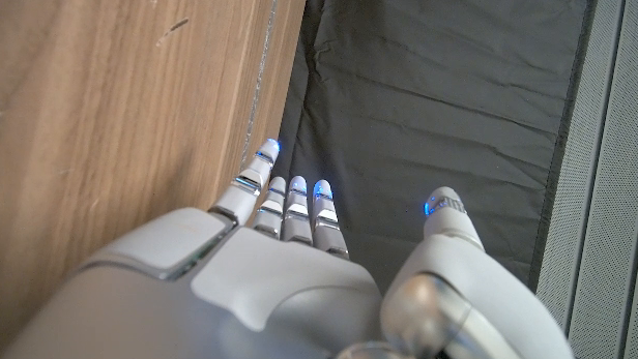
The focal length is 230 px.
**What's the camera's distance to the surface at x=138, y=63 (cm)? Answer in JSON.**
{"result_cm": 13.0}

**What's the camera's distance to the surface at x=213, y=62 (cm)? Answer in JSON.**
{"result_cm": 20.9}

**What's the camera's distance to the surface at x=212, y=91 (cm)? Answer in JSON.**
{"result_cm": 21.7}

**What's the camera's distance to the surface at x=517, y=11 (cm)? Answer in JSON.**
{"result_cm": 66.7}

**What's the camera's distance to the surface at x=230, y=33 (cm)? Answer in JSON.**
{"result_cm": 23.1}

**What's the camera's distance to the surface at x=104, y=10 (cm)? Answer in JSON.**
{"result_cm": 10.7}

